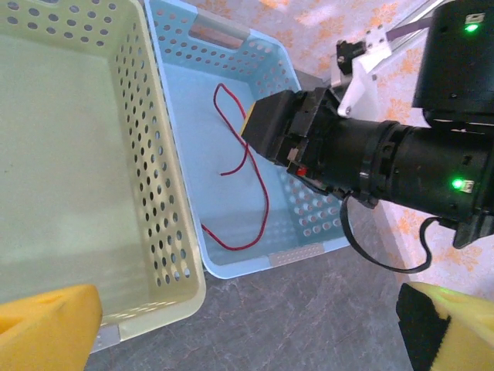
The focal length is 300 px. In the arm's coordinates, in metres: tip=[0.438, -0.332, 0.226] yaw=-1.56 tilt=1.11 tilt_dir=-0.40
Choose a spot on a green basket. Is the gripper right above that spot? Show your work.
Green basket: pixel (147, 124)
Going straight down, the gripper lands at: (118, 325)
Error right in the image ≈ -0.001 m
Error up in the image ≈ 0.170 m
Image right, in the arm's axes = (cos(yaw), sin(yaw)) = (cos(-1.56), sin(-1.56)) = (0.011, -1.000)
Image up, in the arm's axes = (-sin(yaw), cos(yaw)) = (1.000, 0.011)
Move = error right · image right + error up · image up = -0.001 · (0.011, -1.000) + 0.170 · (1.000, 0.011) = (0.170, 0.003) m
Target = tip + move = (0.438, -0.332) + (0.170, 0.003) = (0.608, -0.329) m
Length of the move = √(0.170² + 0.003²) = 0.170 m
Lined up (within 0.02 m)? 0.170 ≥ 0.02, so no
